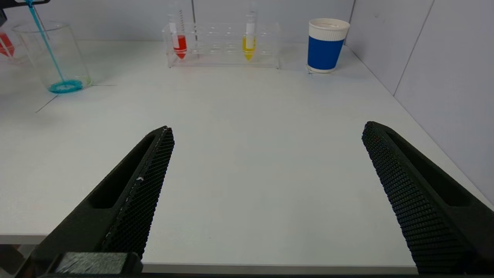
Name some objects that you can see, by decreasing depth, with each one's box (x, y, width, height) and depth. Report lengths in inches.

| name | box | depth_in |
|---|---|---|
| clear test tube rack | [162, 22, 118, 46] | 23.7 |
| test tube | [242, 2, 15, 59] | 20.0 |
| test tube | [168, 1, 19, 58] | 19.2 |
| blue paper cup | [307, 18, 43, 55] | 18.3 |
| clear glass beaker | [12, 21, 80, 72] | 15.9 |

